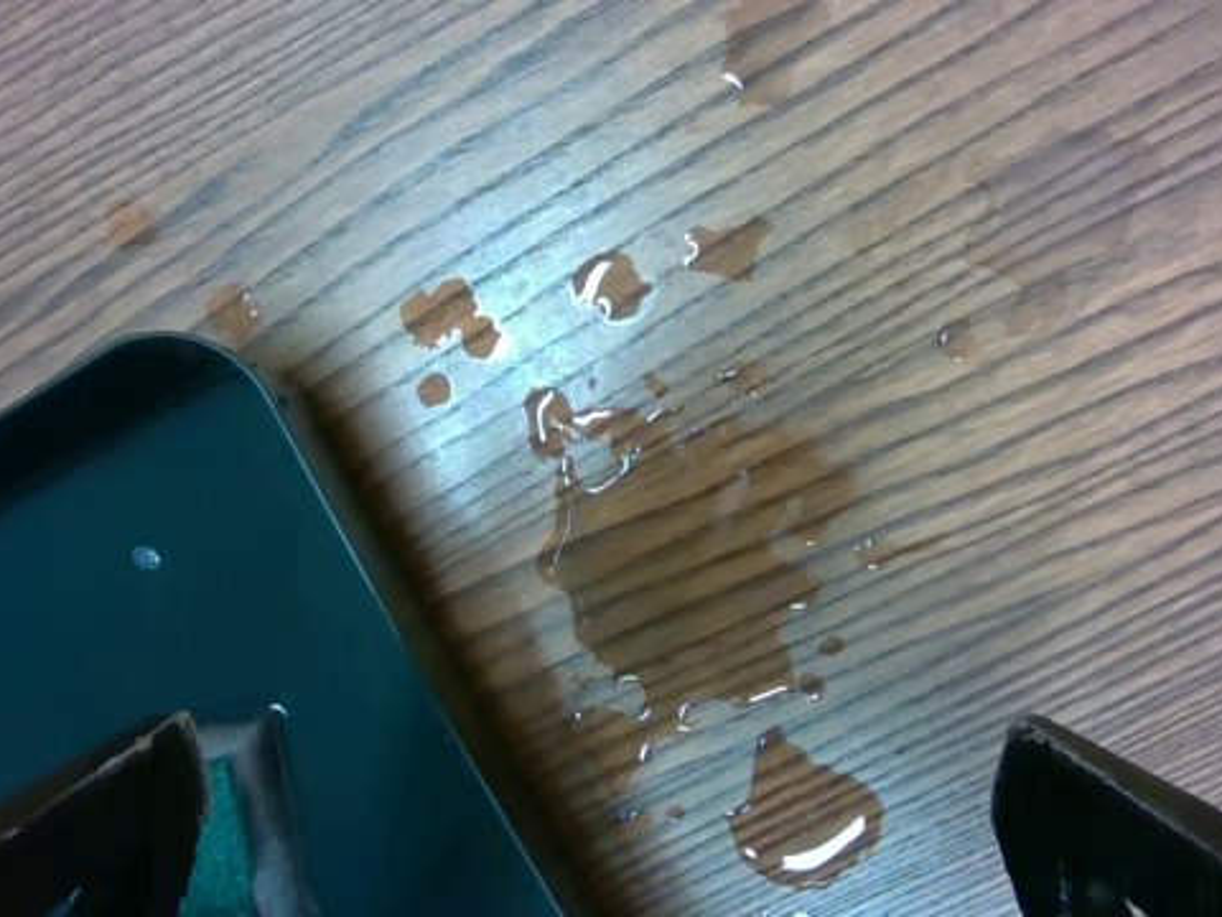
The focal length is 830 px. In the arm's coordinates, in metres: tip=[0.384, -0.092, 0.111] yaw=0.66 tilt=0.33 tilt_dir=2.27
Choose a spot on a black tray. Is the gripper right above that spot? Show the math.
Black tray: pixel (113, 571)
Spot straight below the gripper: (604, 546)
Gap right in the image ≈ -0.127 m
Gap up in the image ≈ -0.008 m
Image right, in the arm's axes = (cos(yaw), sin(yaw)) = (cos(0.66), sin(0.66)) = (0.790, 0.613)
Image up, in the arm's axes = (-sin(yaw), cos(yaw)) = (-0.613, 0.790)
Move = gap right · image right + gap up · image up = -0.127 · (0.790, 0.613) + (-0.008) · (-0.613, 0.790) = (-0.095, -0.084) m
New position = tip + move = (0.384, -0.092) + (-0.095, -0.084) = (0.289, -0.176) m
Distance to move = √((-0.095)² + (-0.084)²) = 0.127 m
Lined up (within 0.02 m)? 0.127 ≥ 0.02, so no
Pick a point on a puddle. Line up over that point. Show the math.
Puddle: pixel (803, 826)
Spot straight below the gripper: (604, 546)
Gap right in the image ≈ 0.054 m
Gap up in the image ≈ -0.074 m
Image right, in the arm's axes = (cos(yaw), sin(yaw)) = (cos(0.66), sin(0.66)) = (0.790, 0.613)
Image up, in the arm's axes = (-sin(yaw), cos(yaw)) = (-0.613, 0.790)
Move = gap right · image right + gap up · image up = 0.054 · (0.790, 0.613) + (-0.074) · (-0.613, 0.790) = (0.088, -0.025) m
New position = tip + move = (0.384, -0.092) + (0.088, -0.025) = (0.472, -0.117) m
Distance to move = √(0.088² + (-0.025)²) = 0.091 m
Lined up before the move (within 0.02 m)? 0.091 ≥ 0.02, so no
